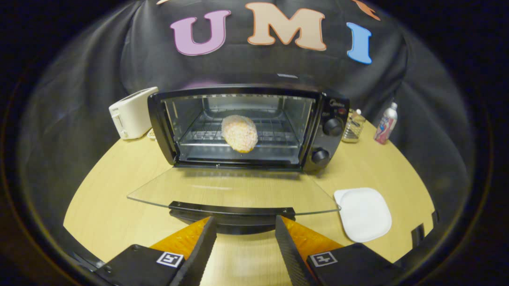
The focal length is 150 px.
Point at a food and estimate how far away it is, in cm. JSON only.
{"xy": [239, 133], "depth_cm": 24.2}
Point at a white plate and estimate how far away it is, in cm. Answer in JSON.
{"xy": [364, 214], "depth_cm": 22.2}
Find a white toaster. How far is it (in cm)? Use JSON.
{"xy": [132, 113], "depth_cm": 36.3}
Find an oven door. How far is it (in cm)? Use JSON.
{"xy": [233, 190], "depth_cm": 28.6}
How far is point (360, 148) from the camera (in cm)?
40.6
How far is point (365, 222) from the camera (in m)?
0.207
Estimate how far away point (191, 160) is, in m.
0.300
